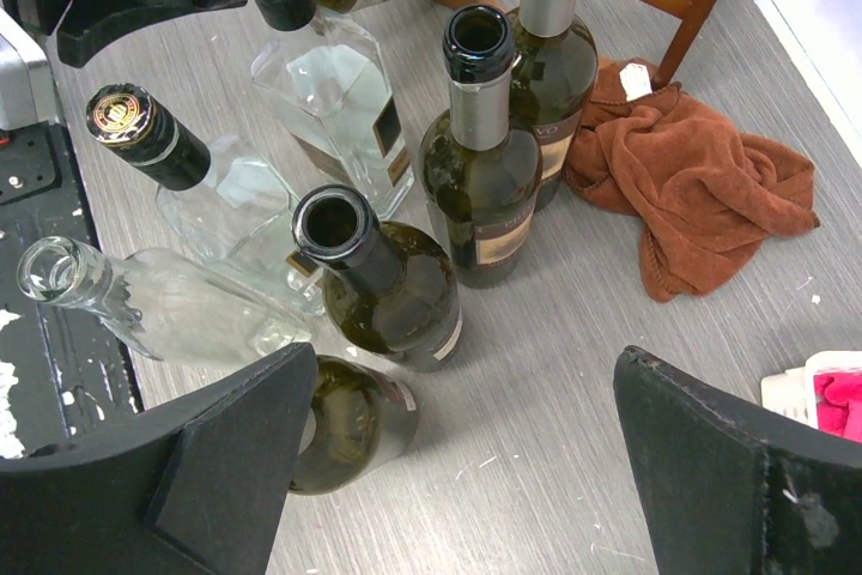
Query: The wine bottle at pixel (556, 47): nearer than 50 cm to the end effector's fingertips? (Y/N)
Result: Y
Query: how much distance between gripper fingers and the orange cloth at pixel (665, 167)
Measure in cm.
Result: 36.5
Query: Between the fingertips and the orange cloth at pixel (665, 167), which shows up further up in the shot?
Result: the orange cloth at pixel (665, 167)
